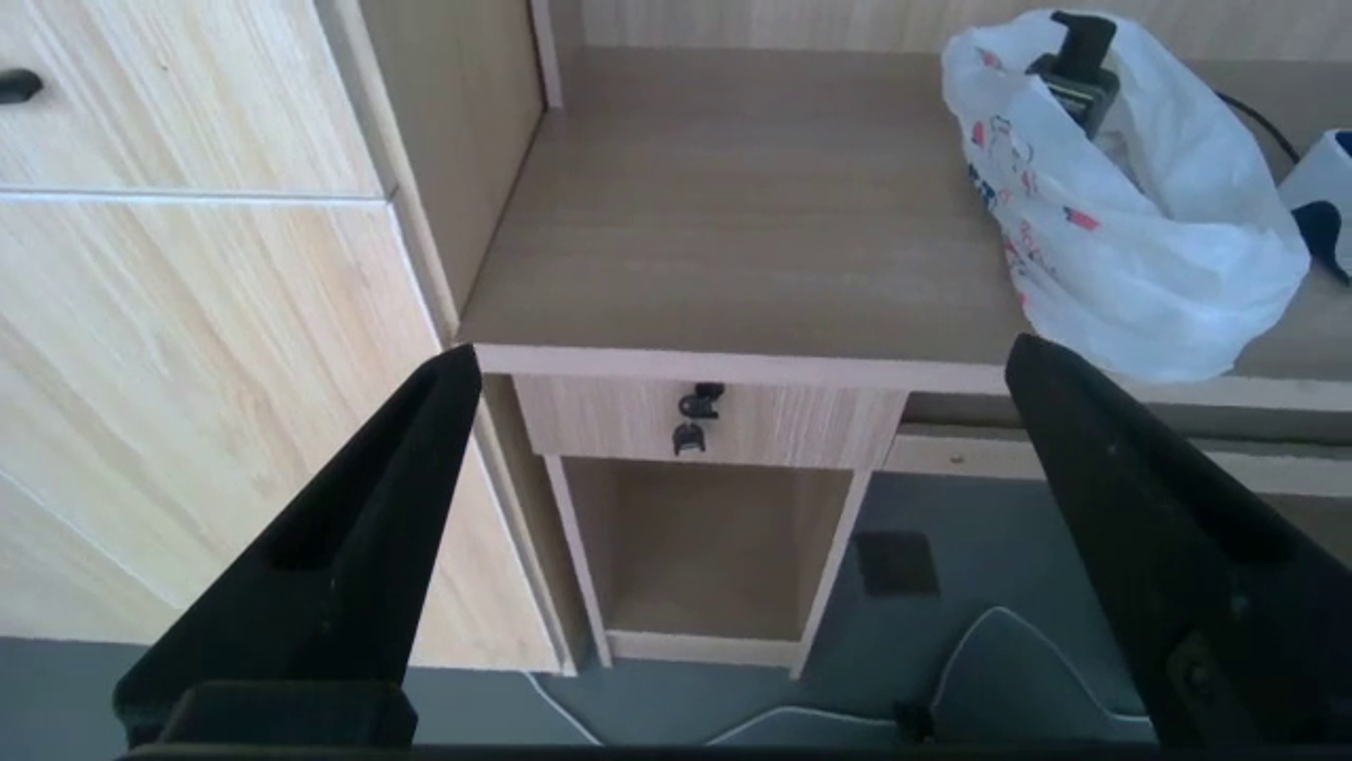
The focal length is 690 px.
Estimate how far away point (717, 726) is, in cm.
99.9
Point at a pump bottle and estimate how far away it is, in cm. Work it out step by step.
Pixel: (1082, 68)
Endpoints: (1048, 55), (1118, 89)
Apparent size = sqrt((1118 - 1048)**2 + (89 - 55)**2) = 78 px
True size ~ 5.7 cm
Distance from the camera = focal length * true size / apparent size = 690 * 5.7 / 78 = 50.4 cm
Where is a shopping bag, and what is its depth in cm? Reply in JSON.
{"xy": [1143, 212], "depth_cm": 40.8}
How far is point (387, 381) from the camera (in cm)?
50.7
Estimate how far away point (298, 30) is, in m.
0.320
